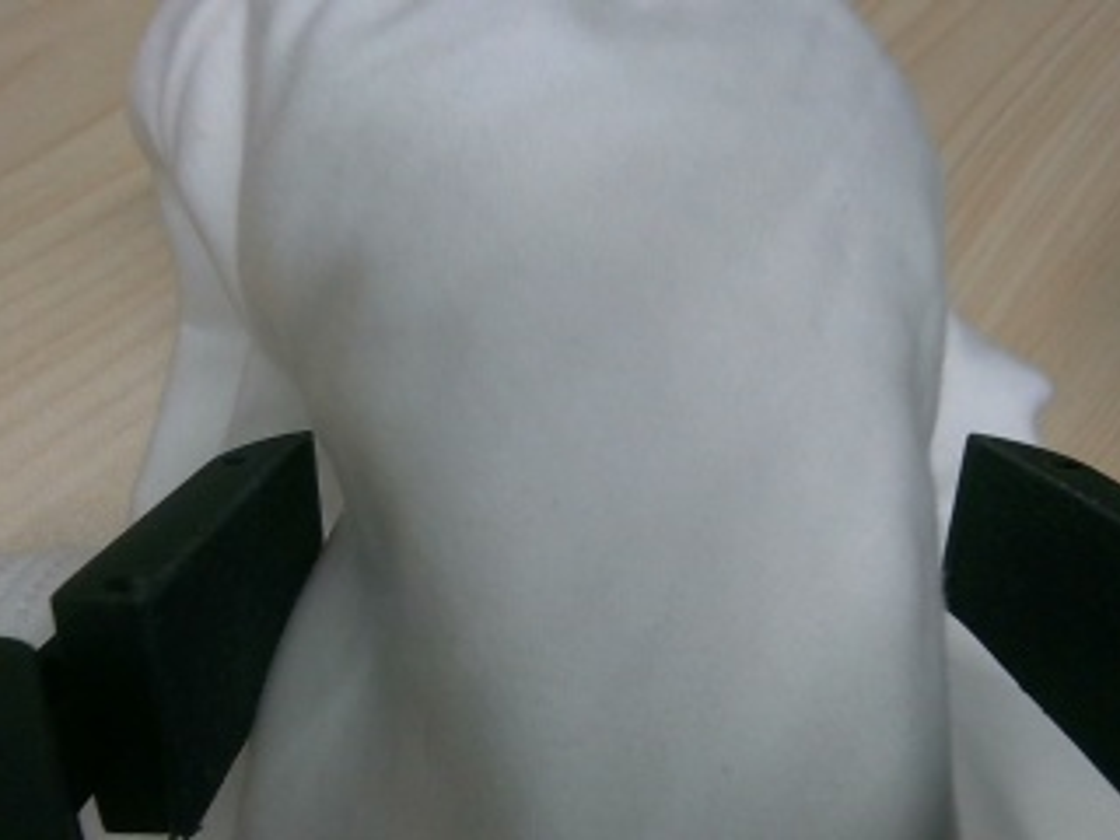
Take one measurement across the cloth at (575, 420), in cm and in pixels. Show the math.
Actual size: about 17.1 cm
Edge pixels: (162, 420), (1030, 420)
Size in pixels = 1030 - 162 = 868 px
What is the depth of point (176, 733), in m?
0.063
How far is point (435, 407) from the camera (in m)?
0.065
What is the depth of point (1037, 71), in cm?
21.1
